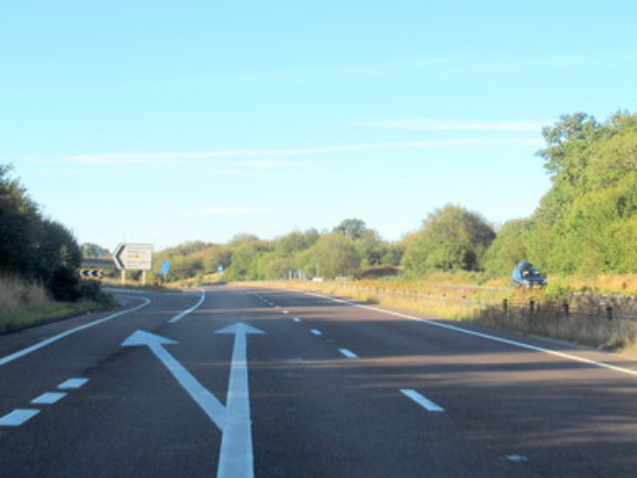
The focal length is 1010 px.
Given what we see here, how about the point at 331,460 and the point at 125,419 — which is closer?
the point at 331,460

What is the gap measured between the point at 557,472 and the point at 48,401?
6484 mm

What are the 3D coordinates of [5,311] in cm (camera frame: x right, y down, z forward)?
(-959, 223, 3211)

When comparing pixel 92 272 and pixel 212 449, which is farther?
pixel 92 272

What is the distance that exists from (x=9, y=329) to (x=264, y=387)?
14.3 meters

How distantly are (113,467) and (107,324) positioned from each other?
76.0 feet

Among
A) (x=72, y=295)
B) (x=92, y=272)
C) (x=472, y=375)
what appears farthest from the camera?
(x=92, y=272)

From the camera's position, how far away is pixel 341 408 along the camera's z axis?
38.4 feet

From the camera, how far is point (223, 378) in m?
14.9

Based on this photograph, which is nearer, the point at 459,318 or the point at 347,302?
the point at 459,318

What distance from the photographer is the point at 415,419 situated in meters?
10.8

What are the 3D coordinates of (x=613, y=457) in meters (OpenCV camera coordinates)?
(2.54, 1.89, 8.63)

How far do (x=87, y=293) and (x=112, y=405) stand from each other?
136 ft

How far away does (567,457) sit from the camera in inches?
340

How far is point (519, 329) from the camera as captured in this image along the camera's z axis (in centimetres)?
2843

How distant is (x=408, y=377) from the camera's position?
15.3 metres

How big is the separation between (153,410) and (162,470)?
3.51 m

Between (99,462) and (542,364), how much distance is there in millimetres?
10904

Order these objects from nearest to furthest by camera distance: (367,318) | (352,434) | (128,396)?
(352,434) → (128,396) → (367,318)

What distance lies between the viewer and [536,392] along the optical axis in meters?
13.3

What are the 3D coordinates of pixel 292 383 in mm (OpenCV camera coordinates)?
(-356, 2018, 14264)

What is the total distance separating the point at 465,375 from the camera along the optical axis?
15531mm

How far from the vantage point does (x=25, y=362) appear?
17.3 m
